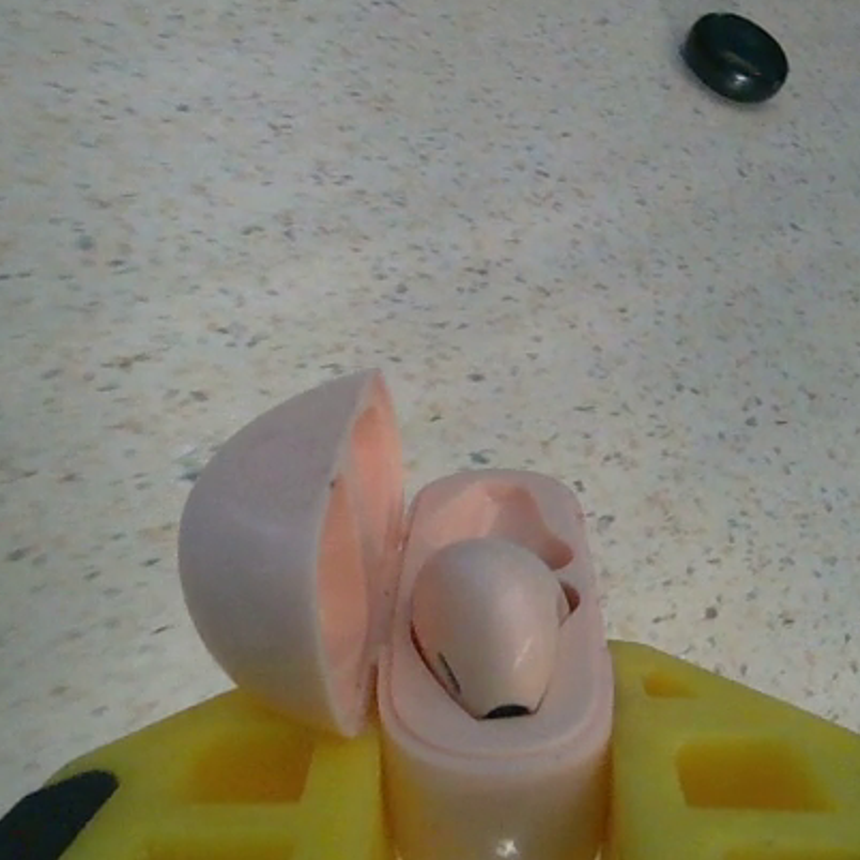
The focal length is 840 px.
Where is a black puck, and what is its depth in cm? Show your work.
Position in the image: (732, 54)
Opposite edges: (691, 28), (780, 88)
Size in pixels = √((780 - 691)² + (88 - 28)²) = 107 px
Actual size ≈ 4.8 cm
Distance from the camera = focal length × actual size / size in pixels = 840 × 4.8 / 107 = 37.7 cm
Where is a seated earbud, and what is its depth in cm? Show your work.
Position in the image: (490, 608)
Opposite edges: (463, 708), (505, 542)
Size in pixels = √((505 - 463)² + (708 - 542)²) = 171 px
Actual size ≈ 1.4 cm
Distance from the camera = focal length × actual size / size in pixels = 840 × 1.4 / 171 = 6.9 cm
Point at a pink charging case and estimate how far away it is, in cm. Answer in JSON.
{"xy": [304, 550], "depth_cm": 6.2}
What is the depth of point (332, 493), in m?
0.069
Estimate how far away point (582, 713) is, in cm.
6.7
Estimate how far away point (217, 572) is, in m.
0.065
